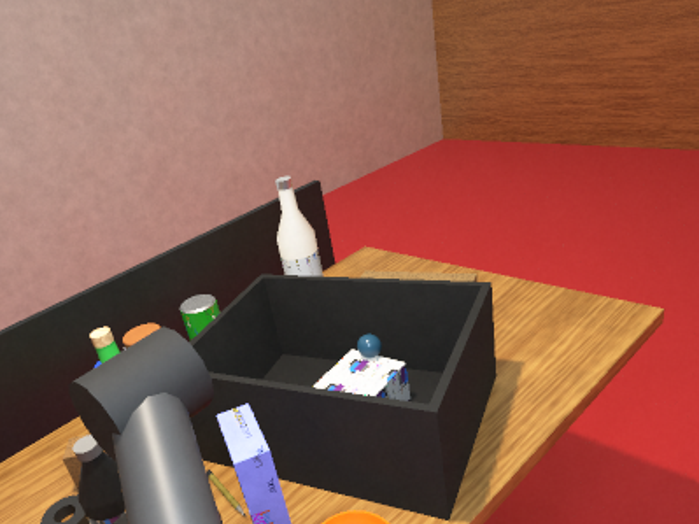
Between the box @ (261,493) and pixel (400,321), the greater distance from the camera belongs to pixel (400,321).
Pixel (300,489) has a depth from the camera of 77.8 centimetres.
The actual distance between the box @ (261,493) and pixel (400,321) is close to 43.3 centimetres.
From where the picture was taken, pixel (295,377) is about 101.8 centimetres away.
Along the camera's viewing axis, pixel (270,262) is 146.6 centimetres out.
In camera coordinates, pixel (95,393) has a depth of 37.9 centimetres.
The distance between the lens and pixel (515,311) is 111.7 centimetres.
